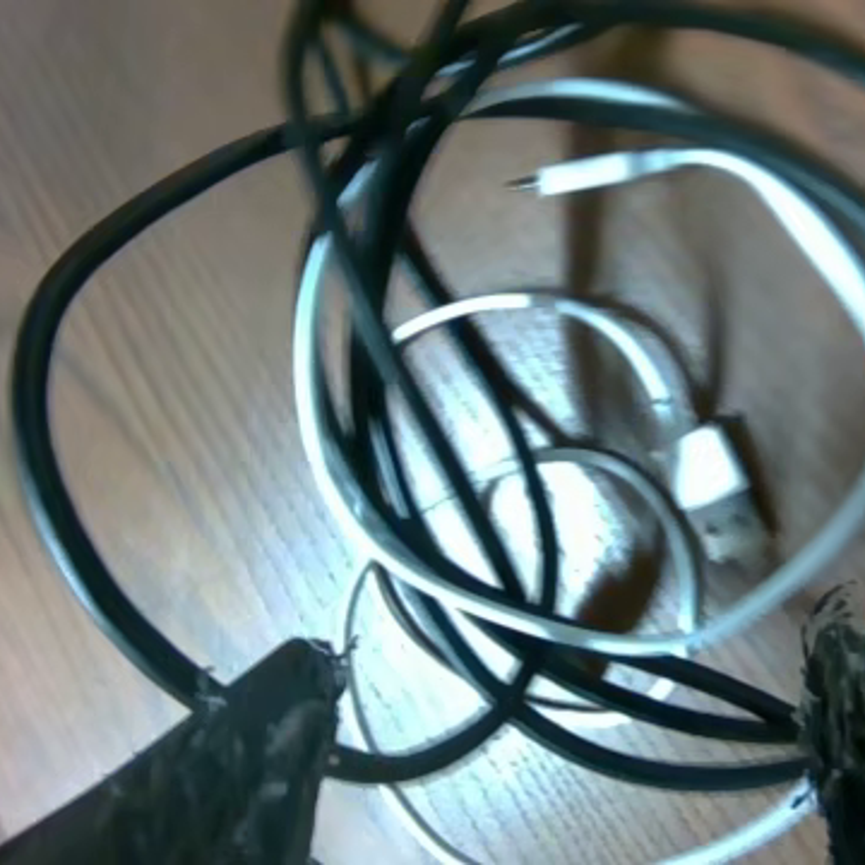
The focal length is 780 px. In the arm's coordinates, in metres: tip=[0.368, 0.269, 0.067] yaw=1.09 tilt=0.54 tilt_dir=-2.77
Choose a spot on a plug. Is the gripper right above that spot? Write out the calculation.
Plug: pixel (707, 472)
Spot straight below the gripper: (698, 568)
Offset right in the image ≈ 0.003 m
Offset up in the image ≈ 0.021 m
Image right, in the arm's axes = (cos(yaw), sin(yaw)) = (cos(1.09), sin(1.09)) = (0.462, 0.887)
Image up, in the arm's axes = (-sin(yaw), cos(yaw)) = (-0.887, 0.462)
Move = offset right * image right + offset up * image up = 0.003 * (0.462, 0.887) + 0.021 * (-0.887, 0.462) = (-0.017, 0.012) m
Goal = tip + move = (0.368, 0.269) + (-0.017, 0.012) = (0.351, 0.281) m
Length of the move = sqrt((-0.017)^2 + 0.012^2) = 0.021 m
Lined up (within 0.02 m)? 0.021 >= 0.02, so no
